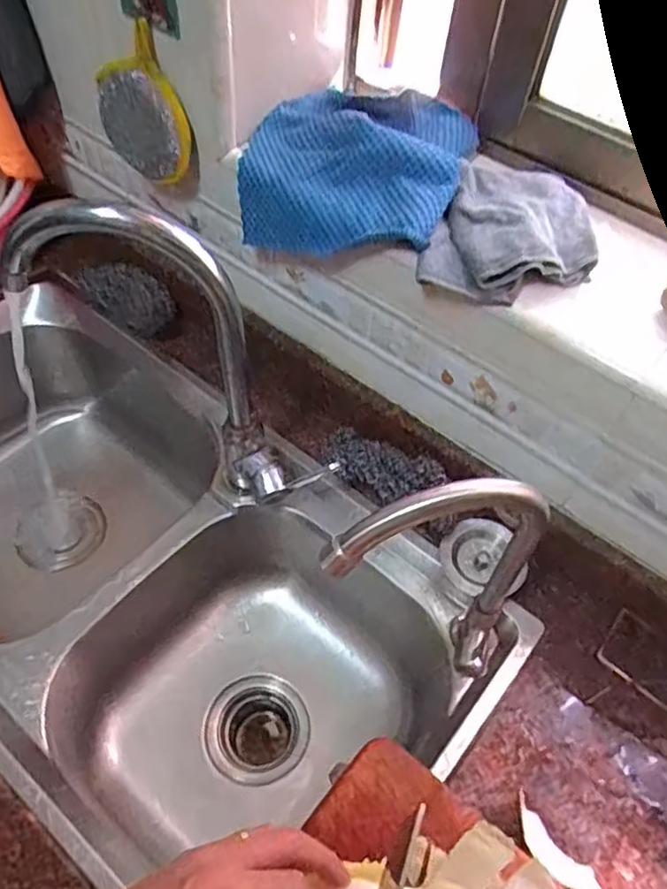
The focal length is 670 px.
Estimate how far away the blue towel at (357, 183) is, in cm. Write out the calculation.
Edge pixels: (239, 156), (472, 156)
True size ≈ 22.0 cm
Size in the image = 472 − 239 = 233 px
Distance = focal length × true size / size in the image = 670 × 22.0 / 233 = 63.3 cm
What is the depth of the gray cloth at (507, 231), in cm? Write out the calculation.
Edge pixels: (418, 256), (598, 256)
True size ≈ 15.1 cm
Size in the image = 598 − 418 = 180 px
Distance = focal length × true size / size in the image = 670 × 15.1 / 180 = 56.2 cm
